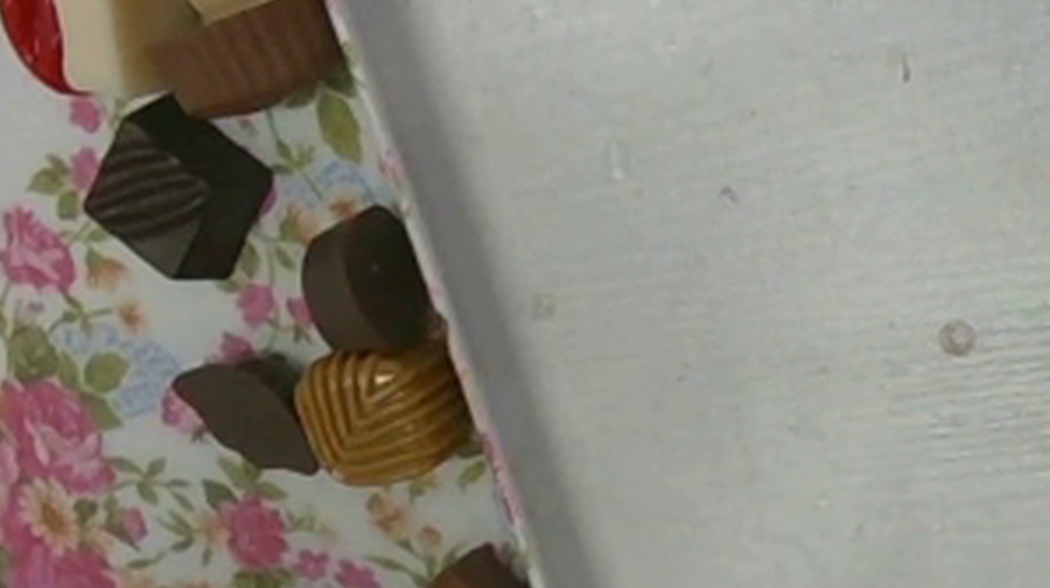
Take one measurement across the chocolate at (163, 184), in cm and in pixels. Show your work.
Actual size ≈ 2.9 cm
Endpoints: (106, 150), (247, 235)
Apparent size = √((247 − 106)² + (235 − 150)²) = 165 px
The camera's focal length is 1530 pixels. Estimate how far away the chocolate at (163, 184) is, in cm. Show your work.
Distance = focal length × actual size / apparent size = 1530 × 2.9 / 165 = 26.9 cm
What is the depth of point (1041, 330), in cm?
25.5
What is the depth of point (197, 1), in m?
0.26
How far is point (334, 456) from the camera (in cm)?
28.6
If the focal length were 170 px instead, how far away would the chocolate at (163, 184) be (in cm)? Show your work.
Distance = focal length × actual size / apparent size = 170 × 2.9 / 165 = 3.0 cm
